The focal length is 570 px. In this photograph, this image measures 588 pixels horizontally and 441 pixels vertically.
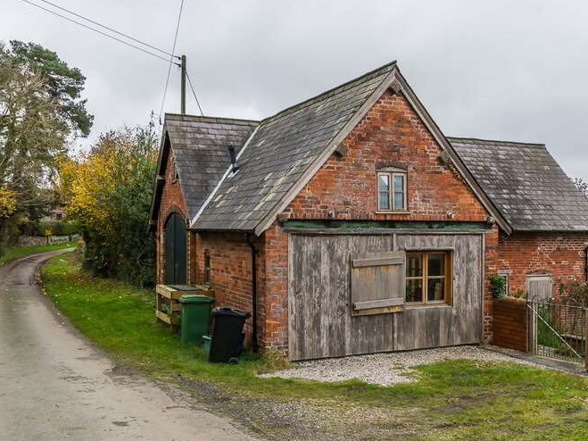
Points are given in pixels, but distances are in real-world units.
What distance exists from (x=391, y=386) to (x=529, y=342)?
15.4ft

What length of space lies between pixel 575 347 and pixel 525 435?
7654 mm

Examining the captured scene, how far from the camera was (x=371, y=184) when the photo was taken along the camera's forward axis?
41.5 ft

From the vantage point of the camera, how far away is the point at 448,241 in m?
13.4

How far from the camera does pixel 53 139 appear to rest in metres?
36.6

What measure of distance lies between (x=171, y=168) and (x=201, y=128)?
1.60 meters

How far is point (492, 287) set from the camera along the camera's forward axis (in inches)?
545

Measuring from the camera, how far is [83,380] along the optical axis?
10.5 m

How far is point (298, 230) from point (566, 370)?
19.6 ft

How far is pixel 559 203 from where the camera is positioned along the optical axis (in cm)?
1851

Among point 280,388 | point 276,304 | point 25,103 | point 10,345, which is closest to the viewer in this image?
point 280,388

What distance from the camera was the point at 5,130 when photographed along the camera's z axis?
119 ft

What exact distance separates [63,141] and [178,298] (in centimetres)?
2994

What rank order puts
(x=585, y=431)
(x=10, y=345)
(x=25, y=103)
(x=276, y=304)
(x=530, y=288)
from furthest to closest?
1. (x=25, y=103)
2. (x=530, y=288)
3. (x=10, y=345)
4. (x=276, y=304)
5. (x=585, y=431)

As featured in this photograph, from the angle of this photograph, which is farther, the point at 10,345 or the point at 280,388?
the point at 10,345

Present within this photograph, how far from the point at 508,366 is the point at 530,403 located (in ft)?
9.05

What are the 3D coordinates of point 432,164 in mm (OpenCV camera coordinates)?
(3267, -1317, 13289)

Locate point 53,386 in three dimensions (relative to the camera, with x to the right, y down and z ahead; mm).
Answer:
(-4220, 2900, 10104)

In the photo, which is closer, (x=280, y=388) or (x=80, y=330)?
(x=280, y=388)

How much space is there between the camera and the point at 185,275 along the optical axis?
1710cm

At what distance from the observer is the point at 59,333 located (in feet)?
51.7

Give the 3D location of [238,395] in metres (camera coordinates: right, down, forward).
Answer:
(-0.90, 2.86, 9.37)

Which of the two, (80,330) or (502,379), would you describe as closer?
(502,379)
